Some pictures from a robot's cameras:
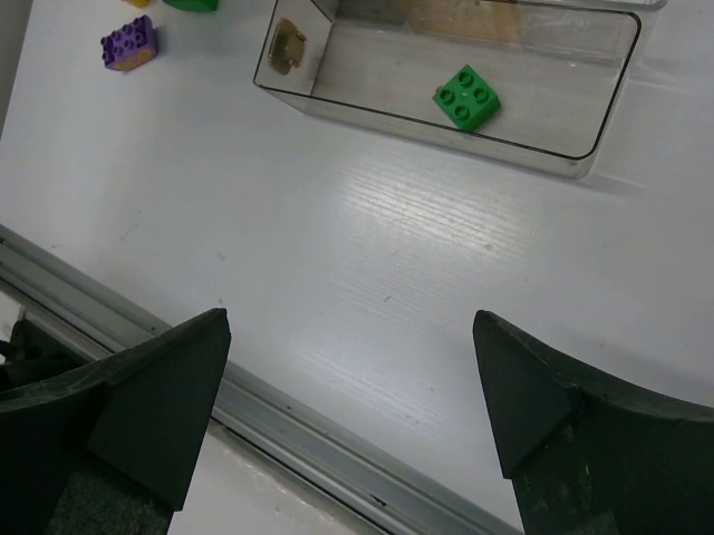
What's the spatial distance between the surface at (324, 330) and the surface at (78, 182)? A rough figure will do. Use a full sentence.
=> Measured point to point, the surface at (324, 330) and the surface at (78, 182) are 34 cm apart.
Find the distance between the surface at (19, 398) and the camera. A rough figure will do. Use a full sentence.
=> The range from the camera to the surface at (19, 398) is 7 cm.
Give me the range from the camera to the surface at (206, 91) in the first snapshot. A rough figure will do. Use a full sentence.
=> The surface at (206, 91) in the first snapshot is at a depth of 41 cm.
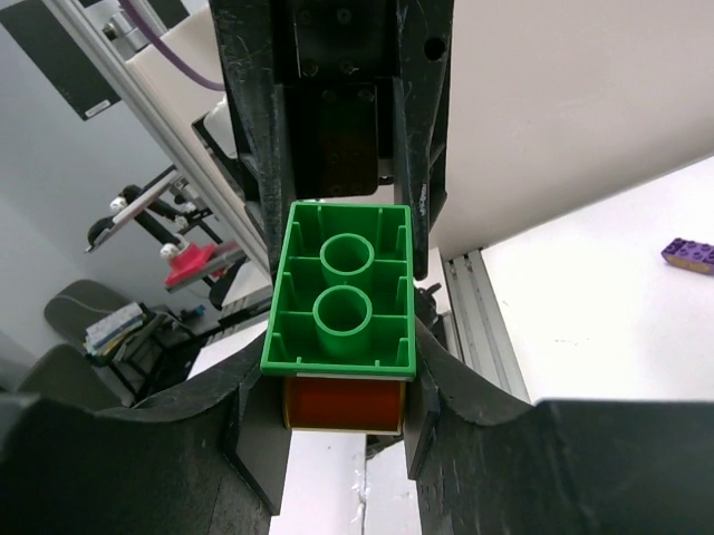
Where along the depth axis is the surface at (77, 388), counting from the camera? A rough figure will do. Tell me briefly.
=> The surface at (77, 388) is at a depth of 177 cm.
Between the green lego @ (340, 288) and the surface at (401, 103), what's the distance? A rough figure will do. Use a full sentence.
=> The green lego @ (340, 288) and the surface at (401, 103) are 8 cm apart.
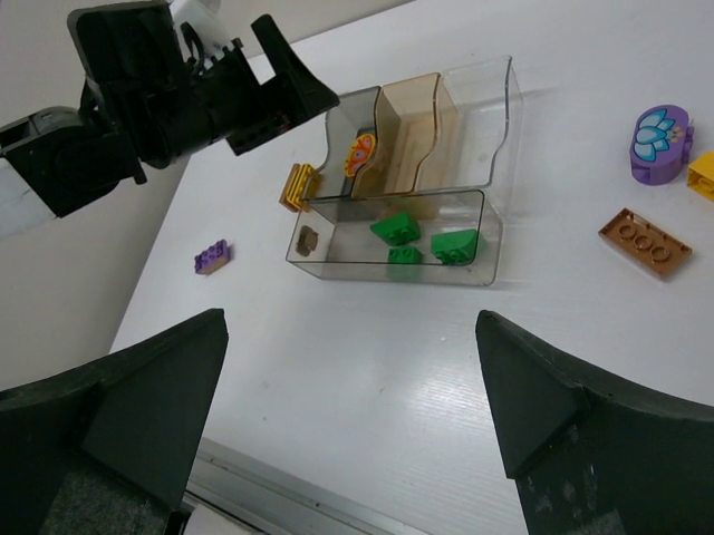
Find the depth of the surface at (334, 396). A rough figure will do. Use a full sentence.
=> The distance between the lens and the surface at (334, 396) is 48 cm.
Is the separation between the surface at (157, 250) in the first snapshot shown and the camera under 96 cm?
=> yes
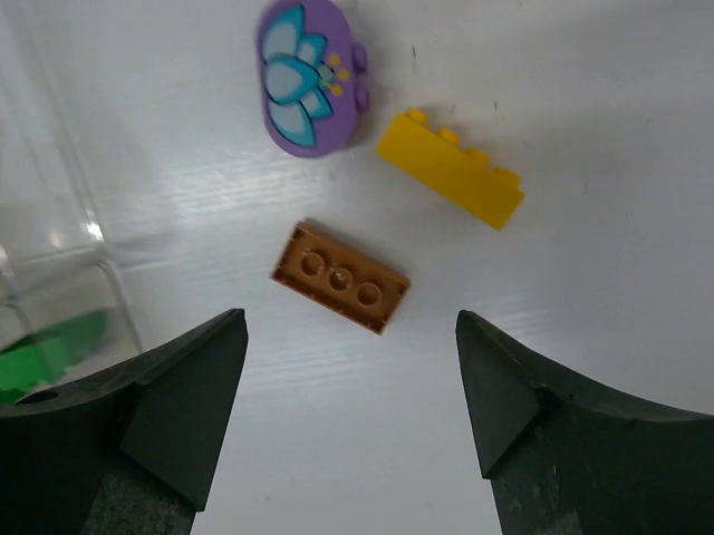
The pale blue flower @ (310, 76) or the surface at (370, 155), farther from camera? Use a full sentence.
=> Of the pale blue flower @ (310, 76) and the surface at (370, 155), the more distant from the viewpoint is the surface at (370, 155).
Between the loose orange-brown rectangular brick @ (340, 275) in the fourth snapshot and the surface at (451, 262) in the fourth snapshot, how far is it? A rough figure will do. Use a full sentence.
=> The distance of the surface at (451, 262) in the fourth snapshot from the loose orange-brown rectangular brick @ (340, 275) in the fourth snapshot is about 6 cm.
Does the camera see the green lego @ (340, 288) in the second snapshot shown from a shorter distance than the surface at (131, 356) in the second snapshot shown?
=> yes
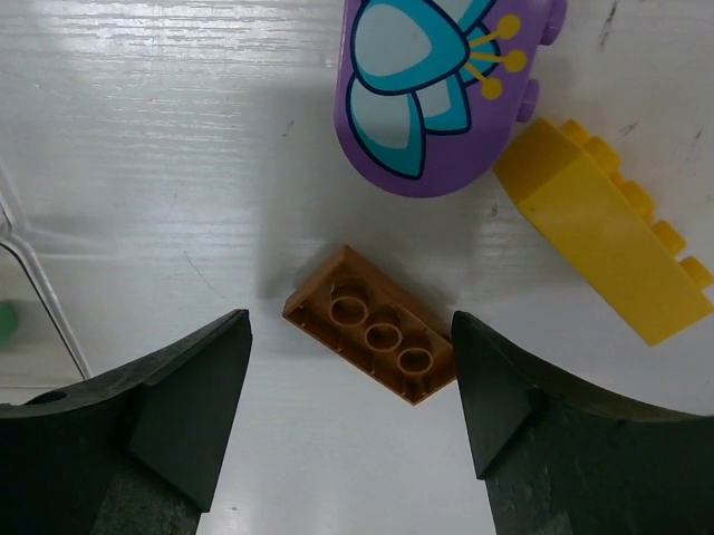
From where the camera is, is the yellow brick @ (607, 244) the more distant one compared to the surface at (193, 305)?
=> no
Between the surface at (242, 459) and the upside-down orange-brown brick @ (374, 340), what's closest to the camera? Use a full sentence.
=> Comparing the surface at (242, 459) with the upside-down orange-brown brick @ (374, 340), the nearer to the camera is the upside-down orange-brown brick @ (374, 340).
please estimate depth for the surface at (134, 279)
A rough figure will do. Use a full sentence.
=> The range from the camera to the surface at (134, 279) is 16 cm.
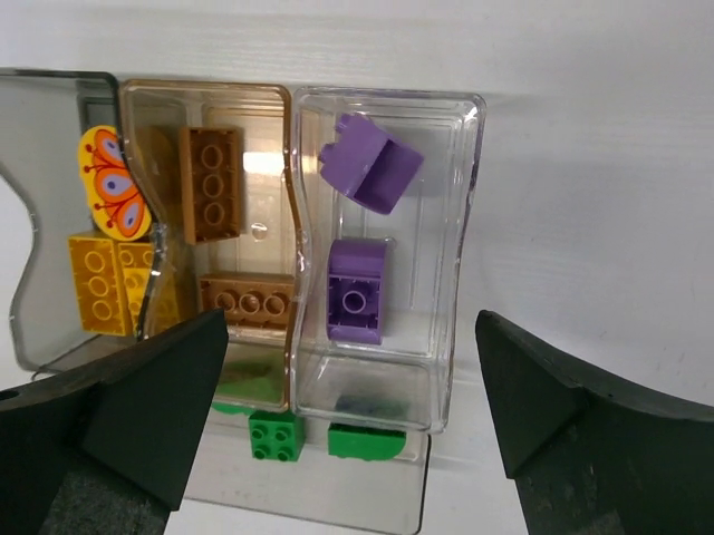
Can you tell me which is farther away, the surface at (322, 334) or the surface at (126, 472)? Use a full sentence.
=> Comparing the surface at (126, 472) and the surface at (322, 334), the more distant object is the surface at (322, 334).
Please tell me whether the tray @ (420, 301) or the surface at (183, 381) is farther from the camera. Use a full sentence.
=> Of the tray @ (420, 301) and the surface at (183, 381), the one sitting further away is the tray @ (420, 301).
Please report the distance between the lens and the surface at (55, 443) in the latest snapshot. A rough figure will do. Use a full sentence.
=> The camera's distance to the surface at (55, 443) in the latest snapshot comes out to 7 cm.
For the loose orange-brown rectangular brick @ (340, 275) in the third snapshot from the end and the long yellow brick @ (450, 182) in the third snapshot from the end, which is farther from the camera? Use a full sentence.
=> Between the loose orange-brown rectangular brick @ (340, 275) in the third snapshot from the end and the long yellow brick @ (450, 182) in the third snapshot from the end, the greater distance from the camera belongs to the loose orange-brown rectangular brick.
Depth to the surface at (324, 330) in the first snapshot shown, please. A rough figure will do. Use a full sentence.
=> The surface at (324, 330) in the first snapshot shown is at a depth of 35 cm.
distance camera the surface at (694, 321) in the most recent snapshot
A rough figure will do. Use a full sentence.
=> The surface at (694, 321) in the most recent snapshot is at a depth of 25 cm.
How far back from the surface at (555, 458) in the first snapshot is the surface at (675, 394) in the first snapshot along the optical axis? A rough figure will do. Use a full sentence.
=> The surface at (675, 394) in the first snapshot is farther from the camera than the surface at (555, 458) in the first snapshot by 17 cm.
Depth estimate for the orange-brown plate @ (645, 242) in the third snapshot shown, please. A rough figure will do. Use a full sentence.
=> The image puts the orange-brown plate @ (645, 242) in the third snapshot shown at a depth of 37 cm.
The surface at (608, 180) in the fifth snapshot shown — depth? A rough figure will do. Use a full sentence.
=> The depth of the surface at (608, 180) in the fifth snapshot shown is 10 cm.
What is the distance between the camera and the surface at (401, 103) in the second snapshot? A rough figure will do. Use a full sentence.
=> The surface at (401, 103) in the second snapshot has a depth from the camera of 15 cm.
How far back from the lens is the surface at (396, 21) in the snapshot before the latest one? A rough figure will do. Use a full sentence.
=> The camera sees the surface at (396, 21) in the snapshot before the latest one at a depth of 8 cm.
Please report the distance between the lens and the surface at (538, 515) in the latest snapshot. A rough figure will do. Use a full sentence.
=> The distance from the camera to the surface at (538, 515) in the latest snapshot is 10 cm.
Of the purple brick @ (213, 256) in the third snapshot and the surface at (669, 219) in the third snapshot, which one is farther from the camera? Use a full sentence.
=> Of the surface at (669, 219) in the third snapshot and the purple brick @ (213, 256) in the third snapshot, the camera is farther from the purple brick @ (213, 256) in the third snapshot.
